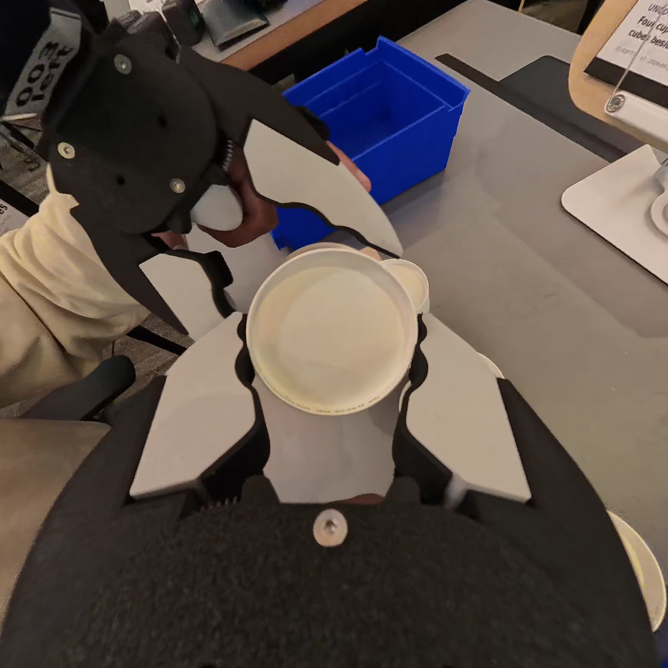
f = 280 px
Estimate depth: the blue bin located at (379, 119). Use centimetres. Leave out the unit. 50.4
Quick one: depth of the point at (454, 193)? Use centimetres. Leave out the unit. 40.7
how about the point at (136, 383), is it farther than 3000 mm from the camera No
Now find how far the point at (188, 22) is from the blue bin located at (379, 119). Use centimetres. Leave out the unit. 45.2
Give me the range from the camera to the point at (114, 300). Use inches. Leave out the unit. 11.2
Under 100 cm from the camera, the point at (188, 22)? Yes
